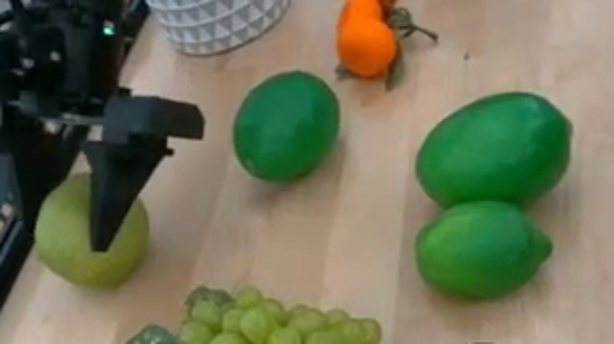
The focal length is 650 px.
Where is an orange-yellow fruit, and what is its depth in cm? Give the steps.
Pixel: (365, 41)
Edges: (337, 48), (395, 48)
Apparent size = 395 - 337 = 58 px
True size ≈ 4.3 cm
Depth = focal length × true size / apparent size = 650 × 4.3 / 58 = 48.2 cm
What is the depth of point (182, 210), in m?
0.498
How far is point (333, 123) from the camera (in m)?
0.449
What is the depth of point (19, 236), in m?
0.528
